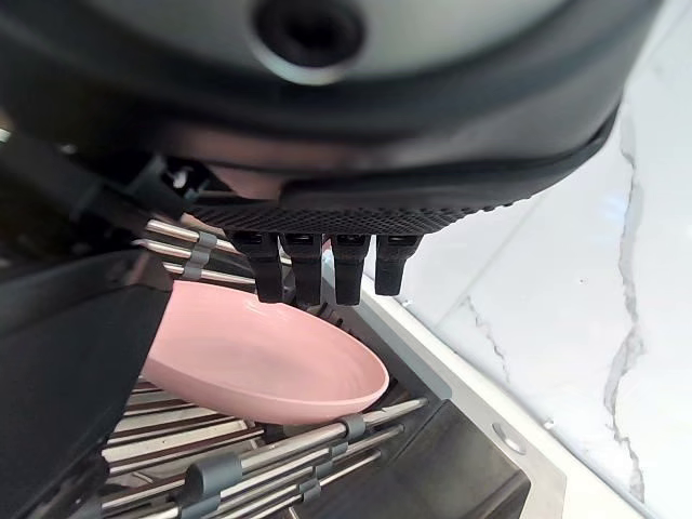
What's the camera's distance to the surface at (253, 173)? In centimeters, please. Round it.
approximately 6 centimetres
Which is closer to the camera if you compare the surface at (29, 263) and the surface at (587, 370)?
the surface at (29, 263)
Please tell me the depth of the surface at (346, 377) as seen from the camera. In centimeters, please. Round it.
approximately 26 centimetres
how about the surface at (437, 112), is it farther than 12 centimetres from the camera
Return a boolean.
false
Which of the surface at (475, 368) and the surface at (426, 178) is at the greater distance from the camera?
the surface at (475, 368)
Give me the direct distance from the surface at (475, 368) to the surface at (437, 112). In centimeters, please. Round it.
approximately 41 centimetres
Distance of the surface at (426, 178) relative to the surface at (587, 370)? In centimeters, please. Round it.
approximately 37 centimetres
